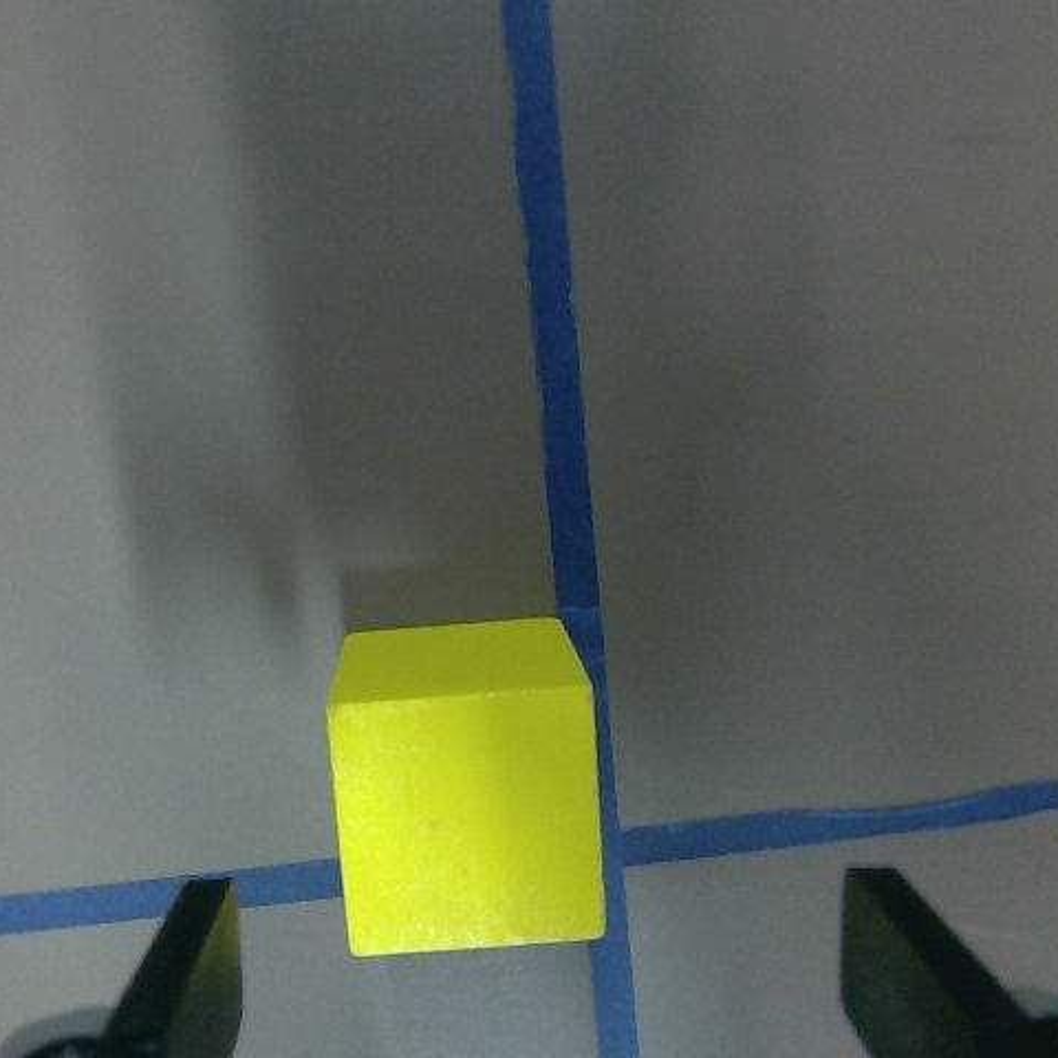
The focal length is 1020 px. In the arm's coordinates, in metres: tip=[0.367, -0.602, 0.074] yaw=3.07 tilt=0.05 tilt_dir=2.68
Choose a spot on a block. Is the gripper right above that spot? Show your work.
Block: pixel (466, 816)
Where the gripper would land: (516, 816)
Offset right in the image ~ -0.009 m
Offset up in the image ~ 0.000 m
Image right, in the arm's axes = (cos(yaw), sin(yaw)) = (cos(3.07), sin(3.07)) = (-0.997, 0.072)
Image up, in the arm's axes = (-sin(yaw), cos(yaw)) = (-0.072, -0.997)
Move = offset right * image right + offset up * image up = -0.009 * (-0.997, 0.072) + 0.000 * (-0.072, -0.997) = (0.009, -0.001) m
Target = tip + move = (0.367, -0.602) + (0.009, -0.001) = (0.376, -0.603) m
Length of the move = sqrt(0.009**2 + (-0.001)**2) = 0.009 m
Lined up (within 0.02 m)? 0.009 < 0.02, so yes
